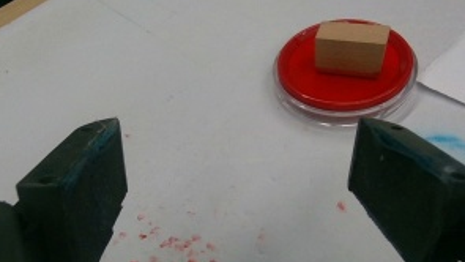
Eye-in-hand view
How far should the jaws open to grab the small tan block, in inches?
1.3 inches.
